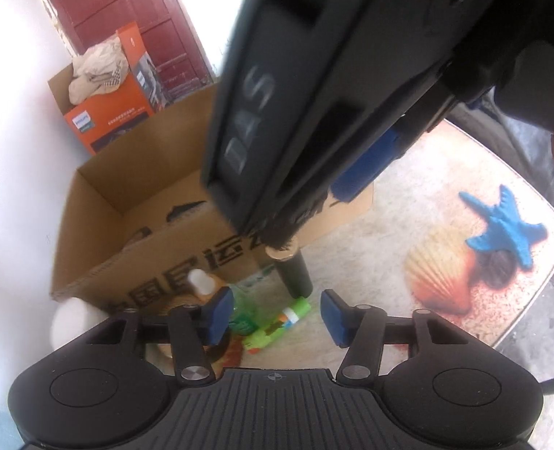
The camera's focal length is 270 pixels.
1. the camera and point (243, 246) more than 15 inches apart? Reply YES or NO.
NO.
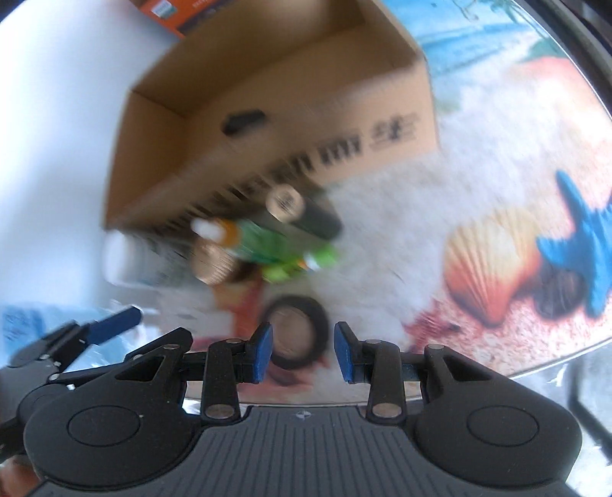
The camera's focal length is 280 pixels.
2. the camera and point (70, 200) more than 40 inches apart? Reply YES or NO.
NO.
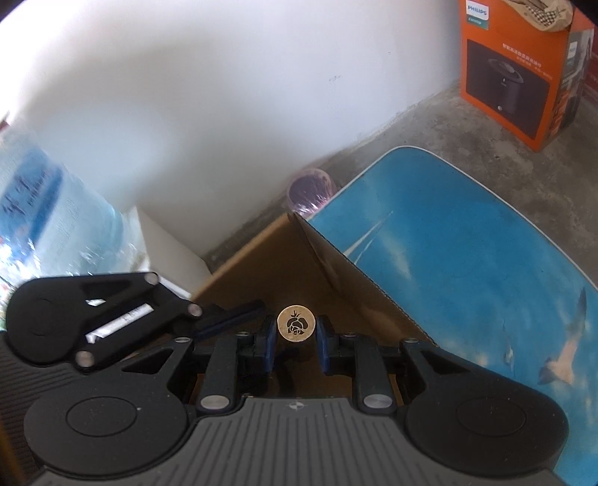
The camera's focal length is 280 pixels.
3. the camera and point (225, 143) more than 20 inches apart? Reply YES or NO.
YES.
